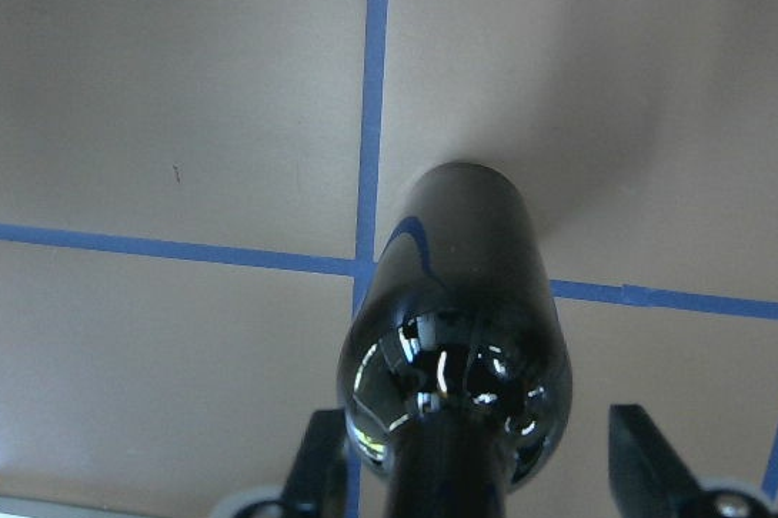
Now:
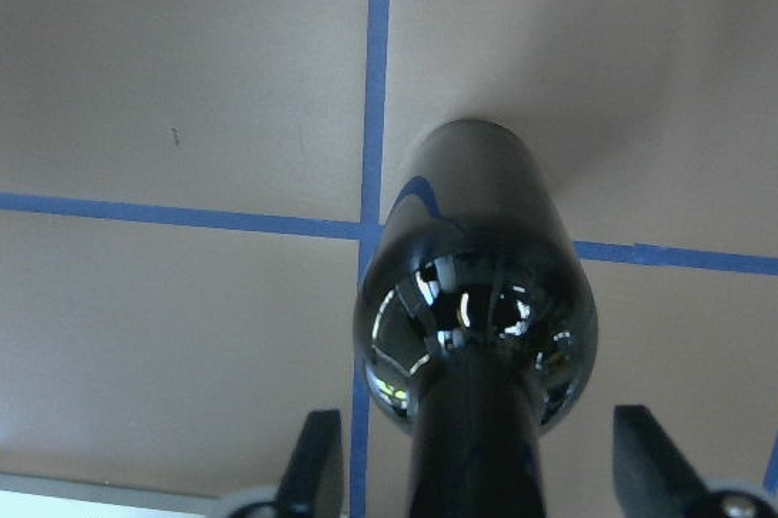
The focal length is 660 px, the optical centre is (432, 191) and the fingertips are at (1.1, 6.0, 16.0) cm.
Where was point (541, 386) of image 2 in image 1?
[511, 447]
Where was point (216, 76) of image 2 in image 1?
[216, 116]
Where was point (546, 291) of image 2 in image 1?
[520, 351]
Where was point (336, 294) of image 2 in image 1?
[329, 329]
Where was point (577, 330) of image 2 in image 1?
[551, 385]
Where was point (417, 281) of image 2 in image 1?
[399, 337]
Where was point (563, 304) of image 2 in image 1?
[537, 362]
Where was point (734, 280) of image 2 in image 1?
[721, 322]
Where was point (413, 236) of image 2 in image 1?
[398, 291]
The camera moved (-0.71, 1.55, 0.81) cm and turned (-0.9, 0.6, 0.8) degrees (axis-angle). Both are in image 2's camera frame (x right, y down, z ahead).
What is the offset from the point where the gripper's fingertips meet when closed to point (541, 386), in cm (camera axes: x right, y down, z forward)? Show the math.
Same point in image 1: (511, 447)
Lens distortion: small
With the camera's turn undone = (511, 447) rotated by (0.9, -0.6, -0.8) degrees = (507, 434)
Disparity in y = 434 - 386 = 48 px
Pixels from centre = 434 - 191 = 243 px
Depth = (focal length * move down - pixels from centre * move ahead) / disparity = (660 * 1.55 - 243 * 0.81) / 48 = (1023 - 196.83) / 48 = 826.17 / 48 = 17.2 cm
Right of the camera = (x - centre x) * depth / focal length = (541 - 432) * 17.2 / 660 = 2.8 cm
Down from the camera = (y - centre y) * depth / focal length = (386 - 191) * 17.2 / 660 = 5.1 cm
From the fingertips = (right, down, depth) - fingertips = (2.8, 5.1, 17.2) - (1.1, 6.0, 16.0) = (1.7, -0.9, 1.2) cm
Would closing now pinch that exact spot? maybe
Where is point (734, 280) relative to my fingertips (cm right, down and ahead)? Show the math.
Same point in image 1: (721, 322)
Lens distortion: small
With the camera's turn undone = (721, 322) rotated by (0.9, -0.6, -0.8) degrees = (714, 307)
Disparity in y = 307 - 280 = 27 px
Pixels from centre = 307 - 191 = 116 px
Depth = (focal length * move down - pixels from centre * move ahead) / disparity = (660 * 1.55 - 116 * 0.81) / 27 = (1023 - 93.96) / 27 = 929.04 / 27 = 34.4 cm
Right of the camera = (x - centre x) * depth / focal length = (734 - 432) * 34.4 / 660 = 15.7 cm
Down from the camera = (y - centre y) * depth / focal length = (280 - 191) * 34.4 / 660 = 4.6 cm
From the fingertips = (right, down, depth) - fingertips = (15.7, 4.6, 34.4) - (1.1, 6.0, 16.0) = (14.6, -1.4, 18.4) cm
Would closing now pinch that exact spot? no
